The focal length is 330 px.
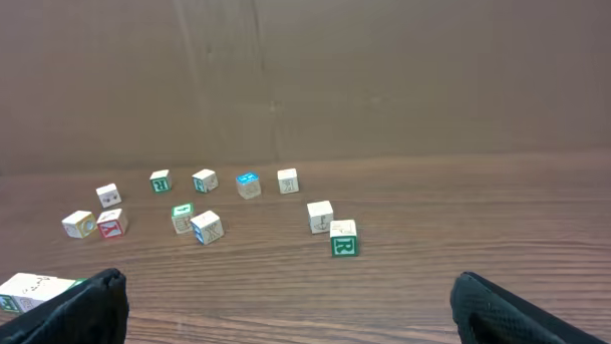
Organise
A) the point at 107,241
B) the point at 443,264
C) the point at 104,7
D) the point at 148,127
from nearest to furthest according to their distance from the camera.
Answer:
the point at 443,264
the point at 107,241
the point at 104,7
the point at 148,127

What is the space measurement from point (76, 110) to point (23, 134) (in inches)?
7.80

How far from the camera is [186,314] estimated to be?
13.00 inches

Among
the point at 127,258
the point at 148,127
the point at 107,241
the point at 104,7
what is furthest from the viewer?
the point at 148,127

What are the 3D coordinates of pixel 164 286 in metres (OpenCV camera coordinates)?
(-0.163, 0.132, 0.370)

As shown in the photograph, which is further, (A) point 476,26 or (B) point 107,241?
(A) point 476,26

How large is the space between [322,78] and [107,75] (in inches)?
17.31

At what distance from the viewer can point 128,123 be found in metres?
0.69

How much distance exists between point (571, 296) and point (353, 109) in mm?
395

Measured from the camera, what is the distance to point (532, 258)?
1.137ft

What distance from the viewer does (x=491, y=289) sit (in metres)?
0.08

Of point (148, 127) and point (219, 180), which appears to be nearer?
point (219, 180)

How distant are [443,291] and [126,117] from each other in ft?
2.20

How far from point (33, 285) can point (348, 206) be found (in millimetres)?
395

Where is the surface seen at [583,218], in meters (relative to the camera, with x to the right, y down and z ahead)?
(0.332, 0.055, 0.395)

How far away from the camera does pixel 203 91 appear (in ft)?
2.04

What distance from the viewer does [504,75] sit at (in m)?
0.52

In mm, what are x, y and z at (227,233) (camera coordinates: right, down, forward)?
(-110, 86, 454)

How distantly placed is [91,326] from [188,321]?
0.915 feet

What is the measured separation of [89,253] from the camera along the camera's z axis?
447 millimetres

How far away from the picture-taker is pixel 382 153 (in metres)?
0.61

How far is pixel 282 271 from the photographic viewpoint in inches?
14.67

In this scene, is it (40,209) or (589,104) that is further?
(40,209)
